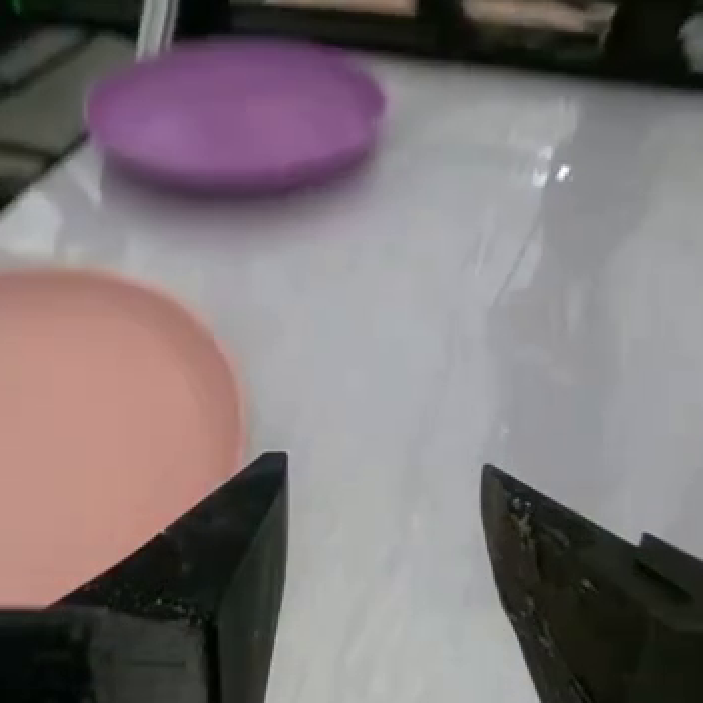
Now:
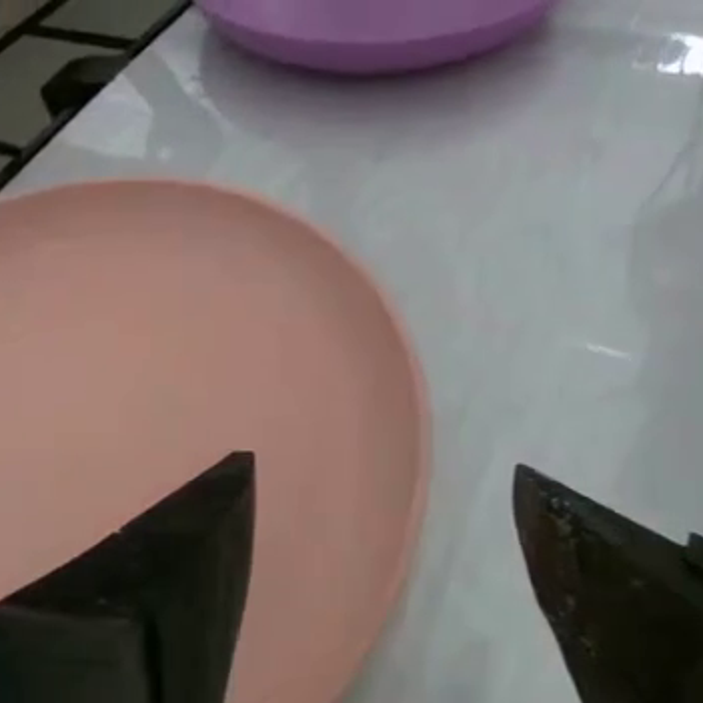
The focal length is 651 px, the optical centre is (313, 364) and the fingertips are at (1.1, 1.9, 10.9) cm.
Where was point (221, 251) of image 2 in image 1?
[117, 325]
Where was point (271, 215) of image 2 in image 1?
[160, 301]
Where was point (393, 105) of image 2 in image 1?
[260, 216]
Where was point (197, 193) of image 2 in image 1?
[102, 283]
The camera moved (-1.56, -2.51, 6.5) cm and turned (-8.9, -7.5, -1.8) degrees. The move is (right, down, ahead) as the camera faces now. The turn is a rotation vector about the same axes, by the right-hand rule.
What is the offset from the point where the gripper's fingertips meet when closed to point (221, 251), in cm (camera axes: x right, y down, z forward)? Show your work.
Same point in image 1: (117, 325)
Lens distortion: small
Corrected for the turn = (117, 325) rotated by (8.9, 7.5, 1.8) degrees = (207, 220)
Parallax in y = 220 − 251 = -31 px
Pixels from centre = 220 − 364 = -144 px
Depth = (focal length × move down − pixels from centre × move ahead) ÷ parallax = (651 × (-2.51) − (-144) × 6.5) ÷ (-31) = (-1634.01 − (-936)) ÷ (-31) = -698.01 ÷ (-31) = 22.5 cm
Right of the camera = (x − centre x) × depth ÷ focal length = (221 − 313) × 22.5 ÷ 651 = -3.2 cm
Down from the camera = (y − centre y) × depth ÷ focal length = (251 − 364) × 22.5 ÷ 651 = -3.9 cm
Offset = (right, down, depth) − fingertips = (-3.2, -3.9, 22.5) − (1.1, 1.9, 10.9) = (-4.3, -5.8, 11.6) cm
Between the fingers? no
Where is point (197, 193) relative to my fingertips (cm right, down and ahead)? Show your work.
Same point in image 1: (102, 283)
Lens distortion: small
Corrected for the turn = (102, 283) rotated by (8.9, 7.5, 1.8) degrees = (192, 176)
Parallax in y = 176 − 193 = -17 px
Pixels from centre = 176 − 364 = -188 px
Depth = (focal length × move down − pixels from centre × move ahead) ÷ parallax = (651 × (-2.51) − (-188) × 6.5) ÷ (-17) = (-1634.01 − (-1222)) ÷ (-17) = -412.01 ÷ (-17) = 24.2 cm
Right of the camera = (x − centre x) × depth ÷ focal length = (197 − 313) × 24.2 ÷ 651 = -4.3 cm
Down from the camera = (y − centre y) × depth ÷ focal length = (193 − 364) × 24.2 ÷ 651 = -6.4 cm
Offset = (right, down, depth) − fingertips = (-4.3, -6.4, 24.2) − (1.1, 1.9, 10.9) = (-5.4, -8.3, 13.3) cm
Between the fingers? no
